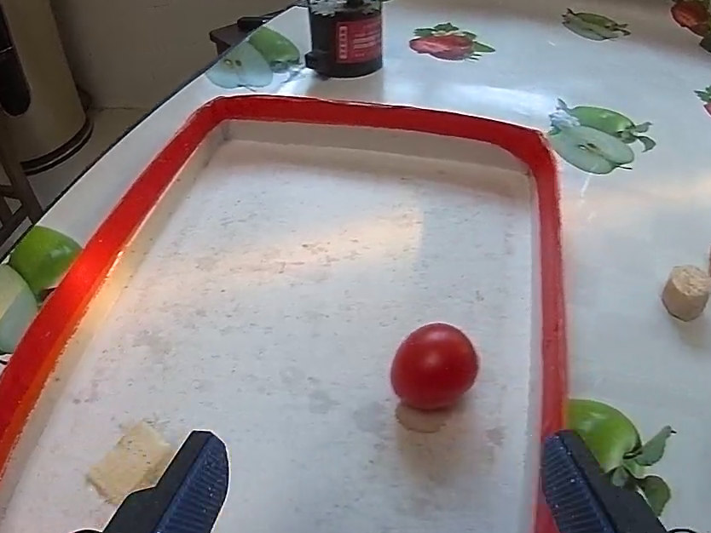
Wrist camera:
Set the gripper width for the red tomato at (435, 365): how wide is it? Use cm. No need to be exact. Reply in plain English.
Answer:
The red tomato at (435, 365): about 3 centimetres.
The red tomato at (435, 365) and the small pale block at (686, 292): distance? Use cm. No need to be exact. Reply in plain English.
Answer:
Roughly 13 centimetres.
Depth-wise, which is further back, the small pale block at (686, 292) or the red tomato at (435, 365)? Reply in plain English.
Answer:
The small pale block is further.
